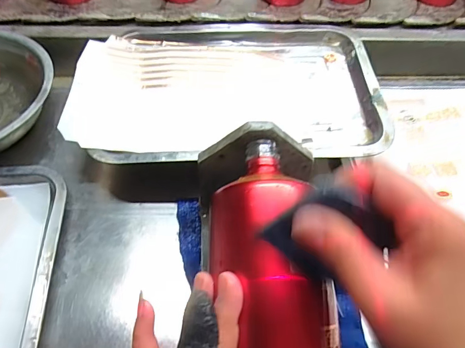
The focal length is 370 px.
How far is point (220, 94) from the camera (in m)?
0.402
